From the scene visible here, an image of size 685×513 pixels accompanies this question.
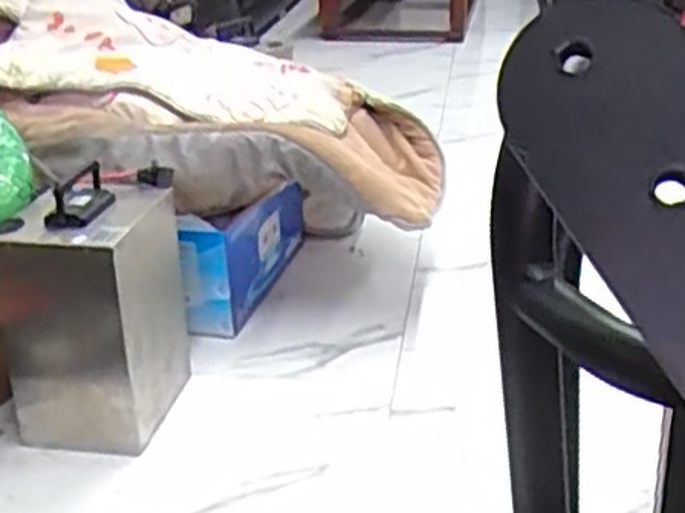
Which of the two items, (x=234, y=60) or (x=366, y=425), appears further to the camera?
(x=234, y=60)

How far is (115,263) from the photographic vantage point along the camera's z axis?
3.840 ft

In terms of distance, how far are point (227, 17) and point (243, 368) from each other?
0.874 m

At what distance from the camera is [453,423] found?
137.0 centimetres

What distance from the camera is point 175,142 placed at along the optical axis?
142.8 cm

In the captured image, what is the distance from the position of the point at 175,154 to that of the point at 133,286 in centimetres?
24.5

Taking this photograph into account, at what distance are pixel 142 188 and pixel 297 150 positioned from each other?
23.5cm

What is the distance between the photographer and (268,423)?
1.391 m

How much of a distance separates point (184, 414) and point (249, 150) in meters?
0.409

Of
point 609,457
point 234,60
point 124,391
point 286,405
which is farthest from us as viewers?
point 234,60

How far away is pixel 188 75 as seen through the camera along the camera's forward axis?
167.7 cm

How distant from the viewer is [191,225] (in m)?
1.410

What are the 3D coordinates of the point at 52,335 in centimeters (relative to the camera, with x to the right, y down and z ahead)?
(-38.5, 10.5, 124.9)

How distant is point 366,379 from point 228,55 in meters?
0.629

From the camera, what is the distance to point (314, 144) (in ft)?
4.716

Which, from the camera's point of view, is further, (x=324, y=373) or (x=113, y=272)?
(x=324, y=373)

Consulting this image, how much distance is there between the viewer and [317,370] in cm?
142.6

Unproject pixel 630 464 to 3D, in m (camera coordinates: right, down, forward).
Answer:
(0.355, 0.257, 1.144)

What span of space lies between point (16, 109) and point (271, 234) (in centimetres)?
47.3

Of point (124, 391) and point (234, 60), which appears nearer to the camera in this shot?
point (124, 391)

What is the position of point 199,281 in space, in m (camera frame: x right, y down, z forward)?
(-0.227, 0.040, 1.485)

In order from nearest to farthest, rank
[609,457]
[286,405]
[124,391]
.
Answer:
[609,457] < [124,391] < [286,405]

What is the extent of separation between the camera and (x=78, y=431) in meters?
1.287
